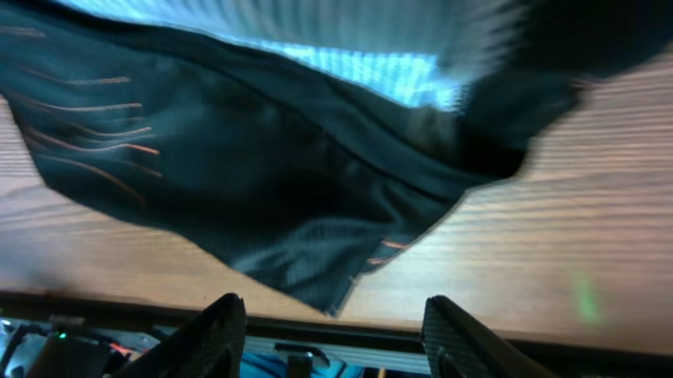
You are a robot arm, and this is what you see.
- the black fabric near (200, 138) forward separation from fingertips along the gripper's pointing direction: 7 cm
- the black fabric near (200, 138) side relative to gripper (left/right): left
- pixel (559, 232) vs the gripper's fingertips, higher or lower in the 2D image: higher
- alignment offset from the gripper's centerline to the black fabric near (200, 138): left: 6 cm, up: 3 cm
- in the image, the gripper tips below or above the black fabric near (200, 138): below
